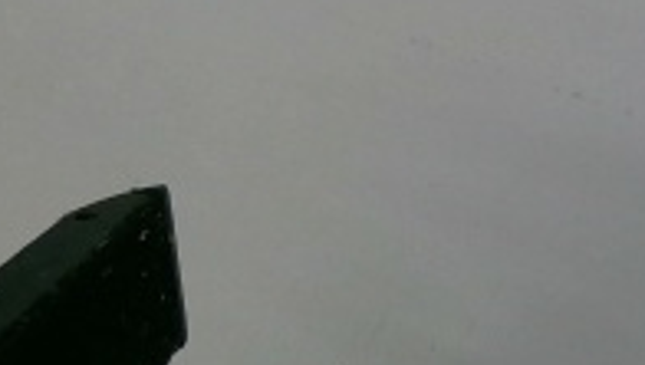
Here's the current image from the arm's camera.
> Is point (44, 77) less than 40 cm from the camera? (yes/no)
yes
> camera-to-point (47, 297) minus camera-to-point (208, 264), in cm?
approx. -10.2 cm
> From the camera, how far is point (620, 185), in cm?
approx. 16.1 cm
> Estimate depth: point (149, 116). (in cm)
approx. 20.7 cm
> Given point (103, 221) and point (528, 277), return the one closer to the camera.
point (103, 221)
